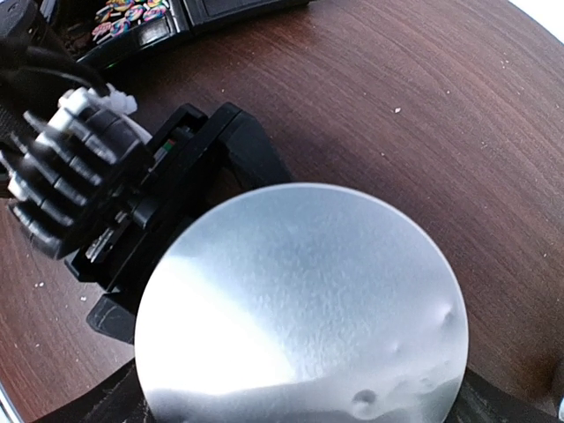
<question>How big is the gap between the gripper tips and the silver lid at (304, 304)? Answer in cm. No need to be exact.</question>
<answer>around 4 cm</answer>
